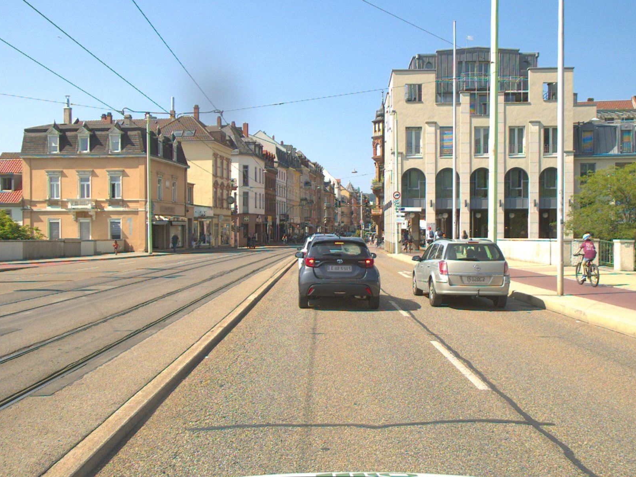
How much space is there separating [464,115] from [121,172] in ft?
98.1

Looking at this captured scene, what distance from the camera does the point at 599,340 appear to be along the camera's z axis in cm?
969

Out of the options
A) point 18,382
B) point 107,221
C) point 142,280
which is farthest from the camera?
point 107,221

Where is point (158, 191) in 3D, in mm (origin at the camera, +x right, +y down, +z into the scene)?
(-14720, -4147, 59340)

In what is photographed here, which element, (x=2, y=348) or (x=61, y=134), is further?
(x=61, y=134)

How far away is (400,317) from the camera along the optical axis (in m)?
12.0

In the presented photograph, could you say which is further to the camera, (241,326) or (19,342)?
(241,326)

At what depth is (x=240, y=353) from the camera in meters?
8.38

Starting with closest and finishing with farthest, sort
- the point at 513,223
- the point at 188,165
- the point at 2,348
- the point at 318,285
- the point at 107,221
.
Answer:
the point at 2,348, the point at 318,285, the point at 107,221, the point at 513,223, the point at 188,165

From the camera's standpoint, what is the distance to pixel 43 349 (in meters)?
8.38

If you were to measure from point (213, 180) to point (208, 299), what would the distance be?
62417 mm

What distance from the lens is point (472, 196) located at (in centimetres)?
5387

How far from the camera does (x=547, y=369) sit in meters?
7.46

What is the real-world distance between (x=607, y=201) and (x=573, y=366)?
139 ft

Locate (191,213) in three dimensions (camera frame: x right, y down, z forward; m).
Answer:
(-13.40, -2.50, 68.44)

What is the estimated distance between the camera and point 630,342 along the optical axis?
9.46m

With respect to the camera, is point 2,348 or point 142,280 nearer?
point 2,348

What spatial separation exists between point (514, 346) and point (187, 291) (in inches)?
394

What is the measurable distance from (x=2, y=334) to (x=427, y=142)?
47.0m

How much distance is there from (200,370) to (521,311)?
839cm

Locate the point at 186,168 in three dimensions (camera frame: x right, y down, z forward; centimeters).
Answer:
(-1364, -687, 6667)

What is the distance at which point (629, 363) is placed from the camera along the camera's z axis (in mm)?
7931

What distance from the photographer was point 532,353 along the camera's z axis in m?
8.51
